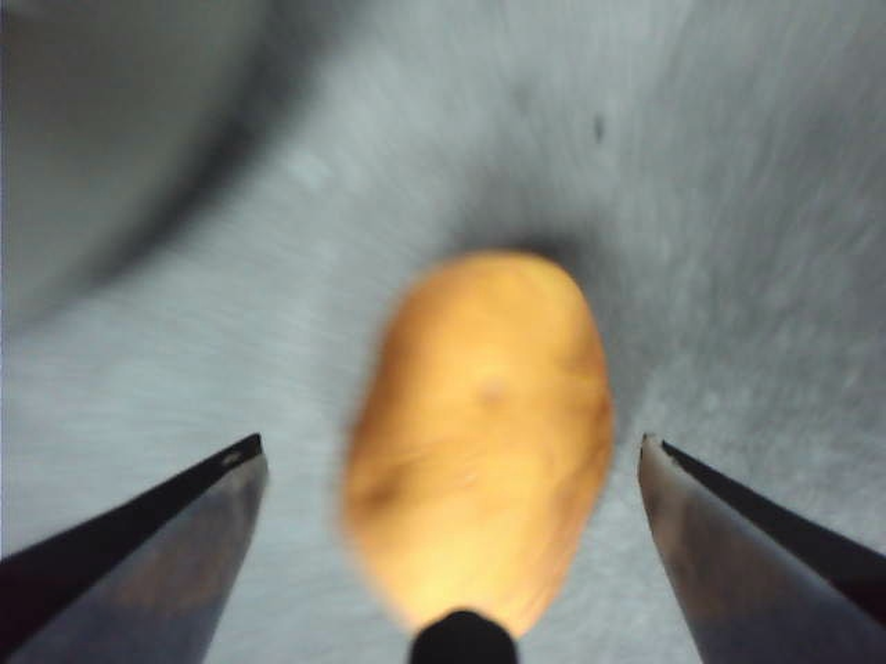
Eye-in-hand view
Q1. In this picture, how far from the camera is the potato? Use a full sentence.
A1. The camera is separated from the potato by 14cm.

